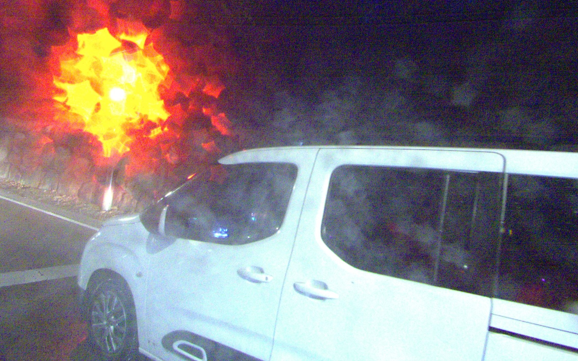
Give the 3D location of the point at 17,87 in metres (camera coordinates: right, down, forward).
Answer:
(-19.41, -6.42, 24.20)

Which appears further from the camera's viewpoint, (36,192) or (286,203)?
(36,192)

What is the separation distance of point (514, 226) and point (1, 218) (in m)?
9.14

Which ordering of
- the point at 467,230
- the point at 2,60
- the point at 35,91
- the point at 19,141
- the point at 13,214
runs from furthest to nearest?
the point at 2,60, the point at 35,91, the point at 19,141, the point at 13,214, the point at 467,230

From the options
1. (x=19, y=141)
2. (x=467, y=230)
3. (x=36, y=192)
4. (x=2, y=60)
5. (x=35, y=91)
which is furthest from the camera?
(x=2, y=60)

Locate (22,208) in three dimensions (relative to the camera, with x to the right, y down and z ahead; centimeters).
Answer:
(-691, 71, 870)

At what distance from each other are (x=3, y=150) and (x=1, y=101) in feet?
42.4

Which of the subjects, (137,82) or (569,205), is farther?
(137,82)

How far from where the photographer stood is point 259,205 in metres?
2.04

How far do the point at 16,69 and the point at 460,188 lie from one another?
28707mm

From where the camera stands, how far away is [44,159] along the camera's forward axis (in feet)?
38.3

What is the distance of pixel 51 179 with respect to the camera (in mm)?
11197

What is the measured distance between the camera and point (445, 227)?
139 cm

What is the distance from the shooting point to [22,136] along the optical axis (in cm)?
1313

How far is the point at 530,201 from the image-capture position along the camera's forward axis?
1.27m

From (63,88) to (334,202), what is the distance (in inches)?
861

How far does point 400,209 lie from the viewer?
152 centimetres

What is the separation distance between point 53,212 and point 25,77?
60.7 feet

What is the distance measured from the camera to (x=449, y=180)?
146 cm

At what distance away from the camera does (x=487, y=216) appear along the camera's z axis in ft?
4.33

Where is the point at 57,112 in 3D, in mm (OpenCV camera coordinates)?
(-13869, -3926, 20164)

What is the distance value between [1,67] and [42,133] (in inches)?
645

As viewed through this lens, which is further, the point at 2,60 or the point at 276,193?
the point at 2,60
